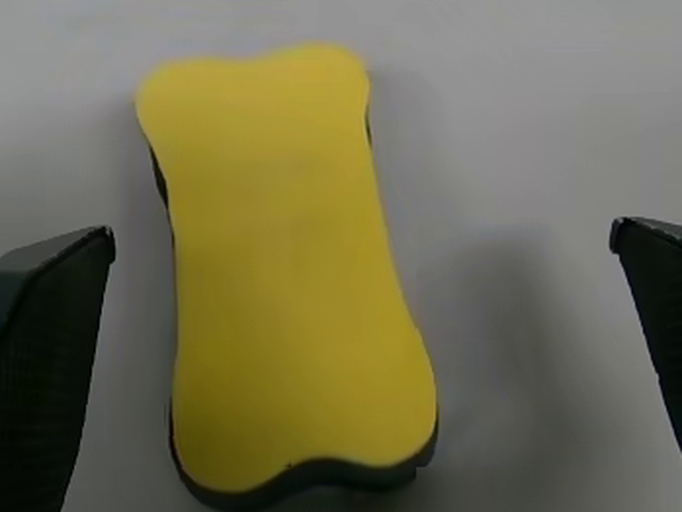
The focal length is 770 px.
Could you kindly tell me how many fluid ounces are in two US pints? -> 32 US fluid ounces
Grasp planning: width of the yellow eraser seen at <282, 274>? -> 3.0 centimetres
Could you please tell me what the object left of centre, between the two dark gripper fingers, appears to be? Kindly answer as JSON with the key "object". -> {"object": "yellow and black eraser"}
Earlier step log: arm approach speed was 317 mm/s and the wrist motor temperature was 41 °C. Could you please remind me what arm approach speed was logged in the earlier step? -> The logged arm approach speed was 317 mm/s.
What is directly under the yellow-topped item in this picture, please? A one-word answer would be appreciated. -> Surface
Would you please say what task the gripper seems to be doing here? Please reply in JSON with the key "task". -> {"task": "positioning the gripper around the eraser, apparently to pick it up or put it down"}
